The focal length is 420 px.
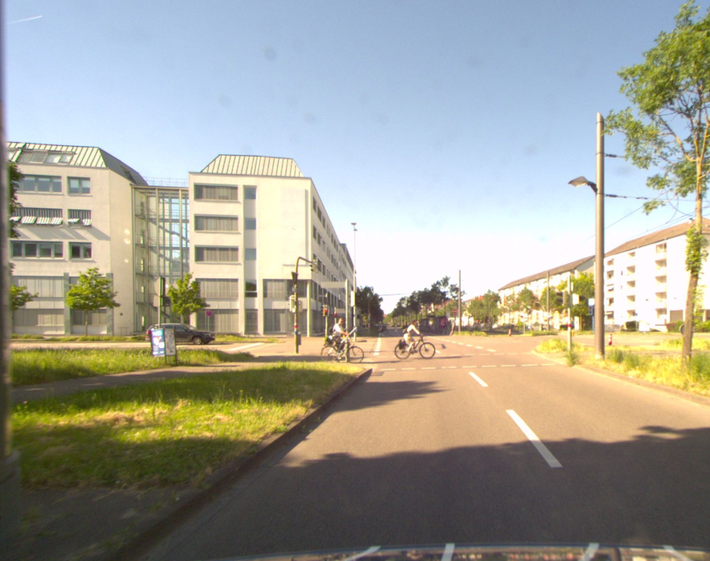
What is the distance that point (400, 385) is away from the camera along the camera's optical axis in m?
11.4

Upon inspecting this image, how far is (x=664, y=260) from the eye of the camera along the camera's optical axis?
6104cm

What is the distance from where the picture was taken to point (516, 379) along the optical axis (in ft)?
36.9

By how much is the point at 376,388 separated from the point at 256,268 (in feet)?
144

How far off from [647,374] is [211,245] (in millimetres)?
50996

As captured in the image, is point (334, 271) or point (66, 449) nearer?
point (66, 449)

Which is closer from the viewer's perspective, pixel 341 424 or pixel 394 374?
pixel 341 424

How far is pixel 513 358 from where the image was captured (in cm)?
1720

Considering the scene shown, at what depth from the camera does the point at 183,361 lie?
1578cm

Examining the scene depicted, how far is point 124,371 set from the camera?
1336 cm

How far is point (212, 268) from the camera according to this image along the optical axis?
176ft

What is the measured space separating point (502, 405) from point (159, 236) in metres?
57.6

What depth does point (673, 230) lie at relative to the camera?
60.6 metres

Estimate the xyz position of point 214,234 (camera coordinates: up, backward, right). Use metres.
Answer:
(4.87, -54.07, -15.01)

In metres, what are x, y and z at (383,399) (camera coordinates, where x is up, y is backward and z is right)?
(-2.70, -9.45, 0.69)

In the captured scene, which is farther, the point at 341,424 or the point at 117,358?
the point at 117,358

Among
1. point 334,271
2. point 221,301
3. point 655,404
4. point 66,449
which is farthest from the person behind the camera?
point 334,271

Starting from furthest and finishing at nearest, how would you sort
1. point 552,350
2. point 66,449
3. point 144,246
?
1. point 144,246
2. point 552,350
3. point 66,449

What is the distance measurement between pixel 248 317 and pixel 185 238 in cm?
1362

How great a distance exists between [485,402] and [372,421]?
2.58 meters

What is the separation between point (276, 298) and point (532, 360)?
4020cm

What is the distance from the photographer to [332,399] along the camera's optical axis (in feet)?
29.5

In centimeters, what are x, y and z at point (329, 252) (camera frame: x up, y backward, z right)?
(418, -7229, -329)
